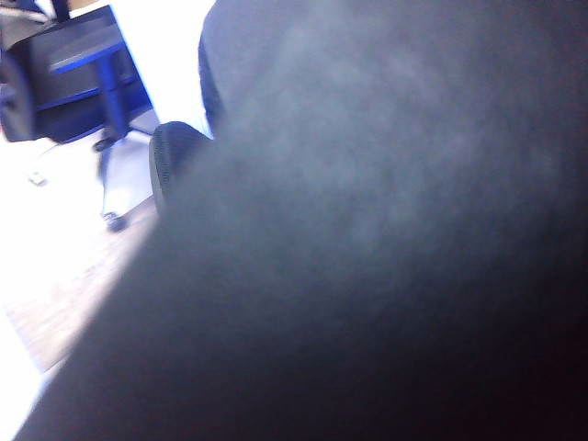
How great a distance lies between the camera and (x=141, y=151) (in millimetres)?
1468

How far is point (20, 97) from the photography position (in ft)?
3.17
